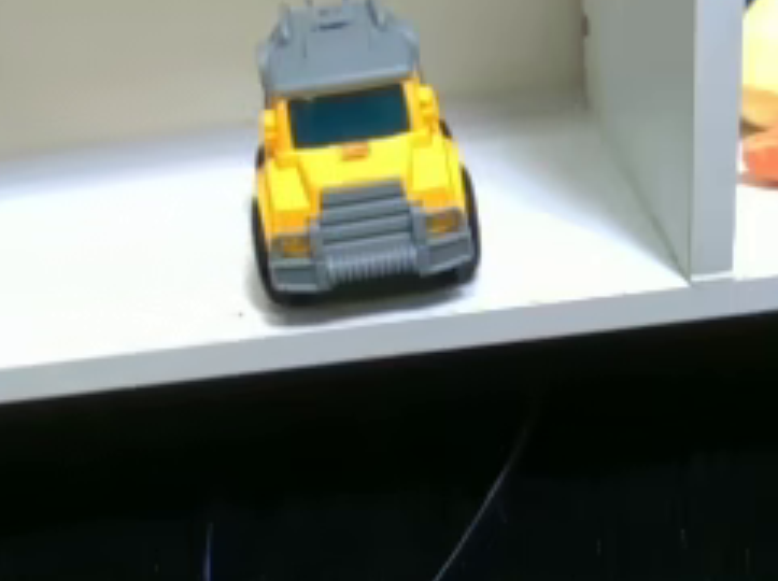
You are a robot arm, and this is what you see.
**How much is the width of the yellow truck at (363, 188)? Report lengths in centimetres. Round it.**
5 cm

